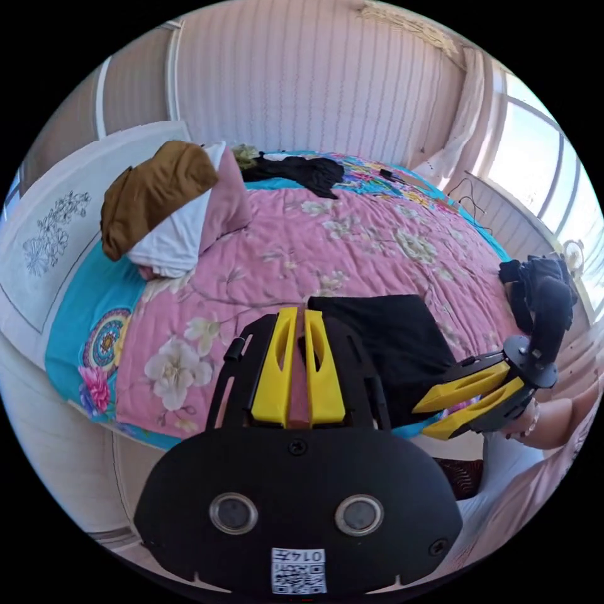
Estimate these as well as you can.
Between the spot at <333, 289> and the pink quilt seen at <315, 251>, the one closer to the camera is the spot at <333, 289>.
Relative to the camera, the pillows seen at <189, 233> sits at a depth of 0.354 metres.
The spot at <163, 385> has a depth from the camera of 0.237 metres.
The depth of the spot at <428, 191> is 1.045 metres.
In this image, the depth of the spot at <323, 161> is roughly 0.872 metres.
Along the camera's viewing axis, the spot at <194, 170> is 0.292 metres out.
From the camera's viewpoint, the closer of the spot at <329, 151> and the spot at <156, 347> is the spot at <156, 347>.
